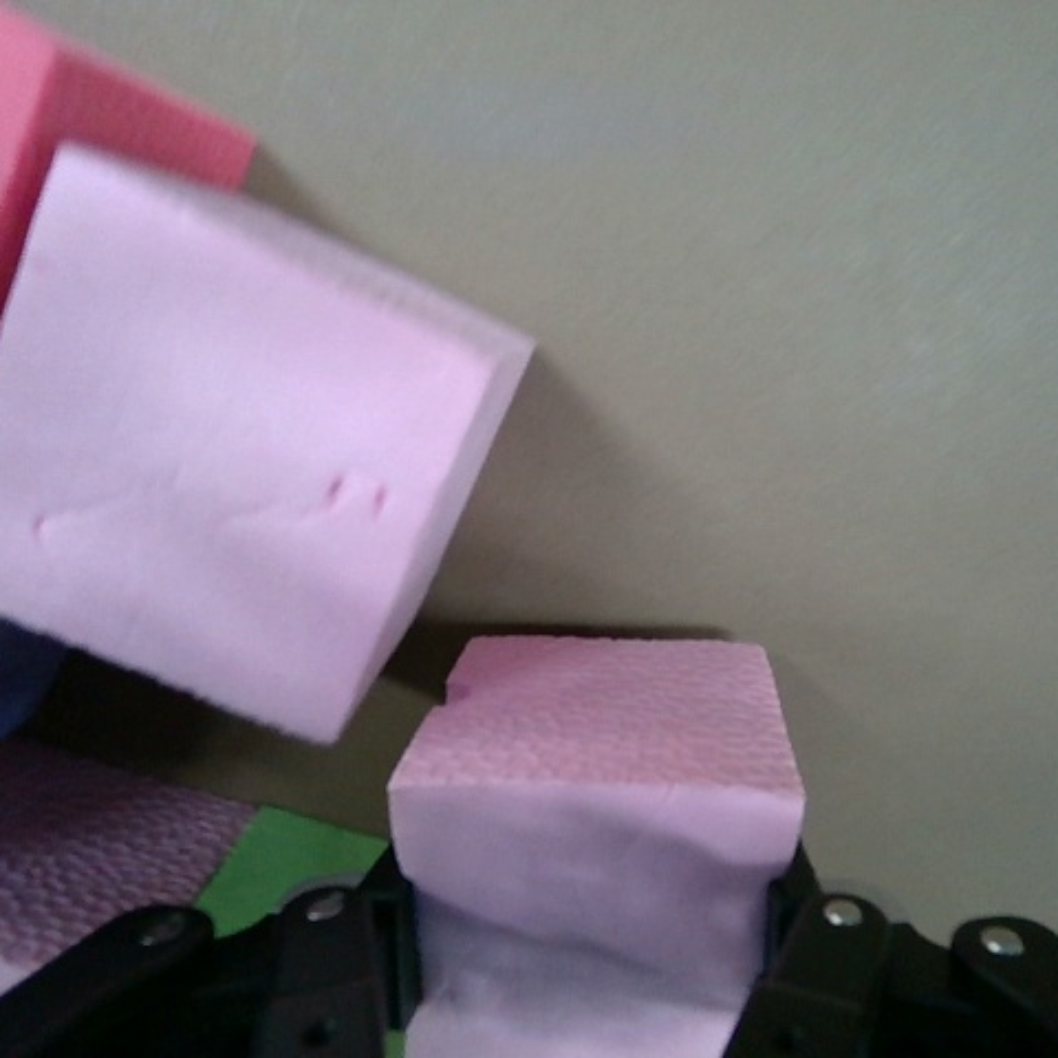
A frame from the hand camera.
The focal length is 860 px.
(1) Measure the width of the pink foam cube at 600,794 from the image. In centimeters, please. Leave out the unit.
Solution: 5.8
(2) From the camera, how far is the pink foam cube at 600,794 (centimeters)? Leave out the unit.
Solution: 12.0
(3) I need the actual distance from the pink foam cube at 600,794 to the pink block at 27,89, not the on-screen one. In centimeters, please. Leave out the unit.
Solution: 11.4
